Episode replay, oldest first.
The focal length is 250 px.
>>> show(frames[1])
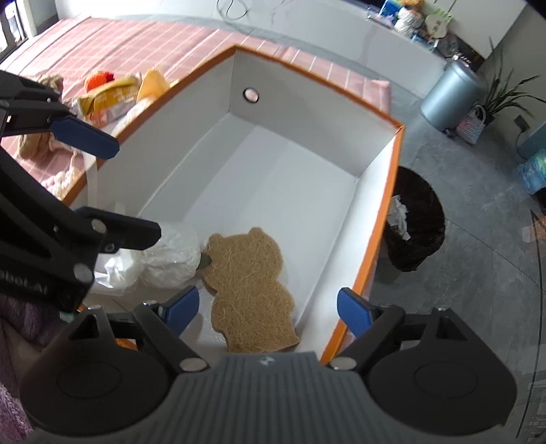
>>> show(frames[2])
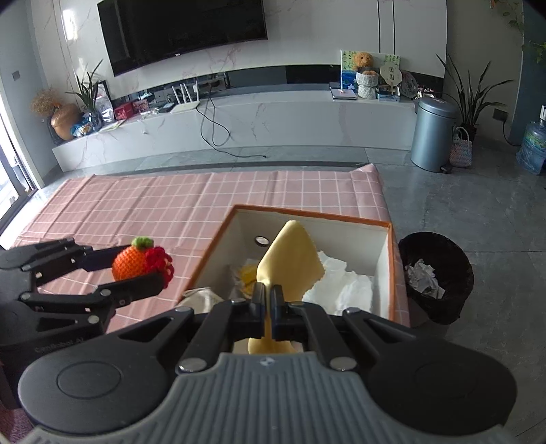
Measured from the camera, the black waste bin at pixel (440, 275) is 62.4 centimetres away.
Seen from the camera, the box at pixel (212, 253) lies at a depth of 30.0 centimetres.
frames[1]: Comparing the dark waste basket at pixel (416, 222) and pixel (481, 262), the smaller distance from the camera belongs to the dark waste basket at pixel (416, 222).
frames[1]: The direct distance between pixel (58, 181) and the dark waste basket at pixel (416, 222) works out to 78.0 centimetres.
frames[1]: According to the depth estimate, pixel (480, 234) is 90.9 centimetres from the camera.
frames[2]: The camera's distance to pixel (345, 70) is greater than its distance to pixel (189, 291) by 106.8 centimetres.
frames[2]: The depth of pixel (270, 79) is 147.9 centimetres.
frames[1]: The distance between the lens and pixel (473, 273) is 82.4 centimetres.
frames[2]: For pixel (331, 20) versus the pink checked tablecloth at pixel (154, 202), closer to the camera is the pink checked tablecloth at pixel (154, 202).
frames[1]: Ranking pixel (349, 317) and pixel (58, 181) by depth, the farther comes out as pixel (58, 181).
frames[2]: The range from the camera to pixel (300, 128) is 145.3 centimetres.
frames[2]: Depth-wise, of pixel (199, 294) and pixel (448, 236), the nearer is pixel (199, 294).
